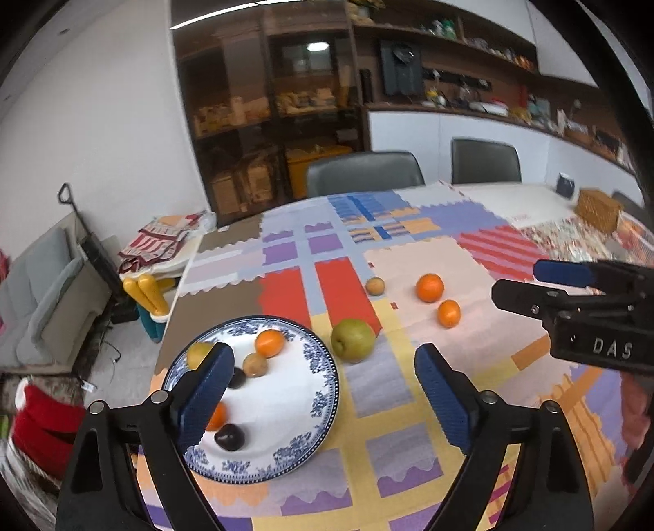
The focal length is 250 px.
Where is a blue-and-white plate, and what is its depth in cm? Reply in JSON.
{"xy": [285, 410], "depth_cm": 22.8}
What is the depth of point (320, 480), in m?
0.171
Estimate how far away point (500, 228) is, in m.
0.457
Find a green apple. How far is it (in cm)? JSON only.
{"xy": [352, 336], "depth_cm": 25.0}
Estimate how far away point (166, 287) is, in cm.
112.6
